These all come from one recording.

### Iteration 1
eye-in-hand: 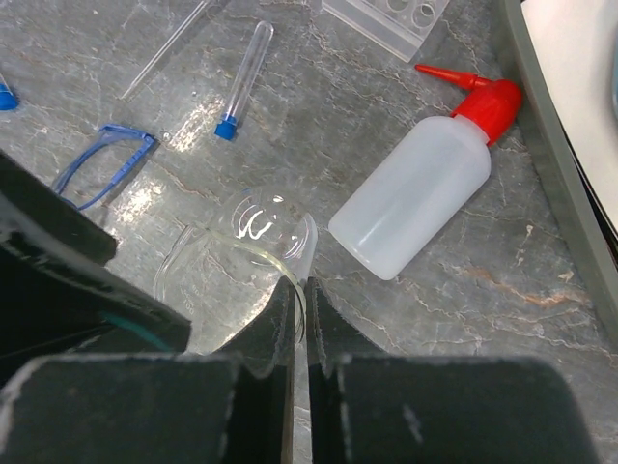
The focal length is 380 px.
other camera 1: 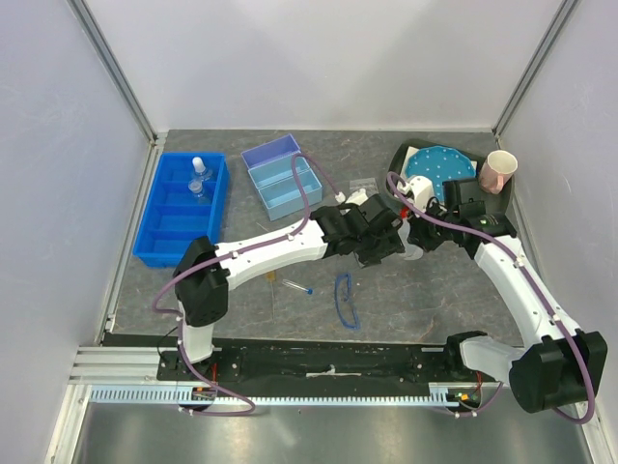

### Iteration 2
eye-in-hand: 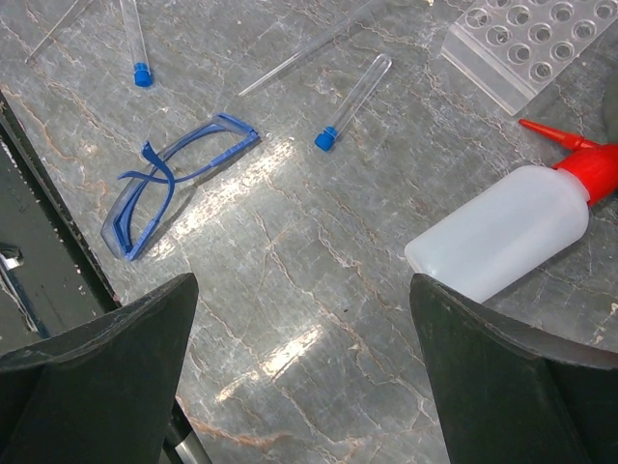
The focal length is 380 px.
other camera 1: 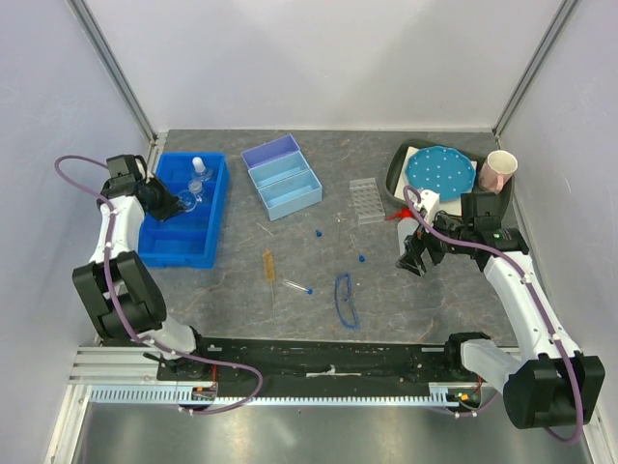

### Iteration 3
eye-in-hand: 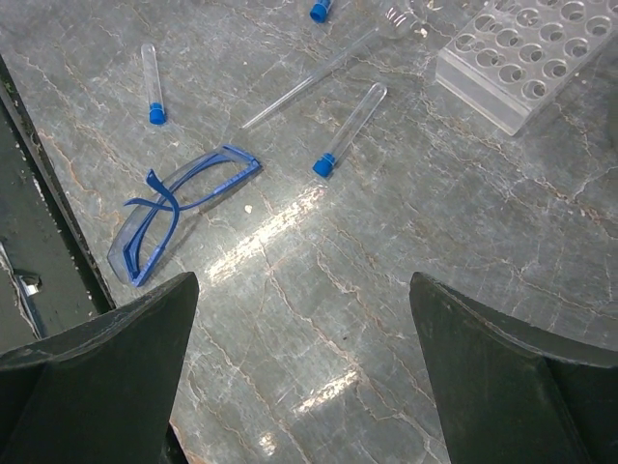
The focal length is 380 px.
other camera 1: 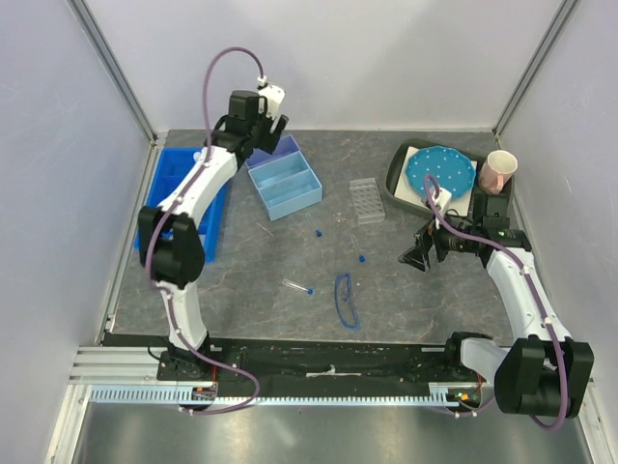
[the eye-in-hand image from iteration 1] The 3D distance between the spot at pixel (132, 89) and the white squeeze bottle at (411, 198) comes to 0.220m.
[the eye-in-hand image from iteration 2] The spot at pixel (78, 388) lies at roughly 0.073m from the camera.
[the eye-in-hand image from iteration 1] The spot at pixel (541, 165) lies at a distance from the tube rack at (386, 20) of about 0.144m.
